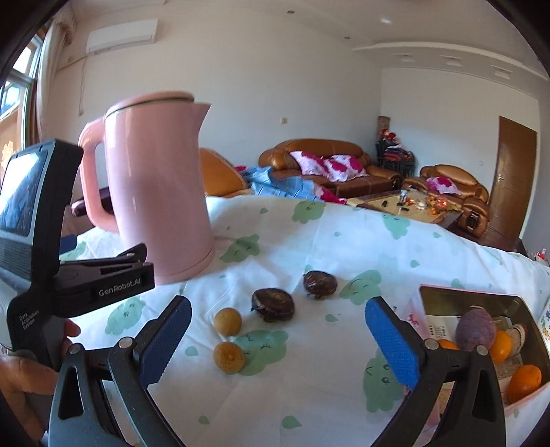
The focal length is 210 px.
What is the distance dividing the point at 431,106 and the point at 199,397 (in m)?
4.734

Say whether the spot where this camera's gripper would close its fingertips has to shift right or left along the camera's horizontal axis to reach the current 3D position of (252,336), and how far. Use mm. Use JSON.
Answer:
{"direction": "left", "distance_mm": 25}

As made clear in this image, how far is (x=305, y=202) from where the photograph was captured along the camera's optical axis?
329mm

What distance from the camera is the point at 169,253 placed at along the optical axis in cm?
23.4

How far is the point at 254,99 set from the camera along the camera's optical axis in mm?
2228

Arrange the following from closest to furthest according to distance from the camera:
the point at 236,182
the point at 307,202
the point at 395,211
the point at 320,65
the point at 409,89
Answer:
the point at 307,202, the point at 236,182, the point at 395,211, the point at 320,65, the point at 409,89

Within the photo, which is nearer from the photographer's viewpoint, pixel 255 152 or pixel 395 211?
pixel 395 211

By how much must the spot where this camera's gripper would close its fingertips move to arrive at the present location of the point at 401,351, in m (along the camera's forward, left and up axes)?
(-0.064, -0.049, -0.010)

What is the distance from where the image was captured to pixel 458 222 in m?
1.581

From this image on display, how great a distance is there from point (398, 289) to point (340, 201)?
140.5cm

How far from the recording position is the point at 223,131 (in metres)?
2.207

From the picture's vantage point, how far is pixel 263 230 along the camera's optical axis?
31.7 centimetres

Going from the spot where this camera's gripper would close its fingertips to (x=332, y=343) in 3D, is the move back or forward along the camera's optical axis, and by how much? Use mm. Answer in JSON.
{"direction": "forward", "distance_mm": 46}

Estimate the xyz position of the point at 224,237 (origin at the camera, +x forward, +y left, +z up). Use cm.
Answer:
(33.0, 8.4, -0.1)

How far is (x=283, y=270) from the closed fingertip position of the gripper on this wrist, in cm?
14.5

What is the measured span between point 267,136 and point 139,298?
270.6 centimetres

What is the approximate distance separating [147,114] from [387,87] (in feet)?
16.377

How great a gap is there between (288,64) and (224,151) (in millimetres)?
1578

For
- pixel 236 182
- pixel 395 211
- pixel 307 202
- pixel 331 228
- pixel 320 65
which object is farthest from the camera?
pixel 320 65

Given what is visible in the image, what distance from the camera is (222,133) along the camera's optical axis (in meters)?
2.210

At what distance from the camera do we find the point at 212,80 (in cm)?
185.6

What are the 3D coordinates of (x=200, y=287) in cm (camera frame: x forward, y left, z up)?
(24.1, 9.3, -6.1)

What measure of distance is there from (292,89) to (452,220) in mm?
2555

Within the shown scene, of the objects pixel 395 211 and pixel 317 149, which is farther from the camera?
pixel 317 149

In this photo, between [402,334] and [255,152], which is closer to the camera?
[402,334]

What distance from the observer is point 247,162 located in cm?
253.1

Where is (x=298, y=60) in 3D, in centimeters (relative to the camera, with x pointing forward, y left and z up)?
(225.5, -31.0, 255.0)
